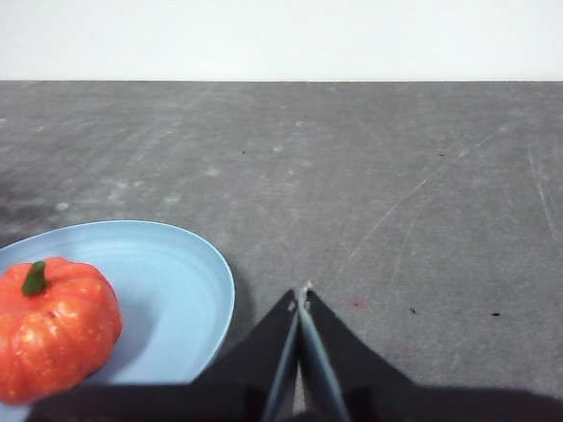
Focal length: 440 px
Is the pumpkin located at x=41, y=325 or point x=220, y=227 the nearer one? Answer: pumpkin located at x=41, y=325
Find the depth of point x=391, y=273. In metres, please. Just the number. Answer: 0.319
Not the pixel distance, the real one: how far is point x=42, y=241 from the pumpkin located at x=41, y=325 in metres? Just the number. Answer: 0.136
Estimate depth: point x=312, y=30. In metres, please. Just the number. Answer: 0.702
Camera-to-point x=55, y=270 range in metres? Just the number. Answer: 0.251
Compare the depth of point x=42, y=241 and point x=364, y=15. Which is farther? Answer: point x=364, y=15
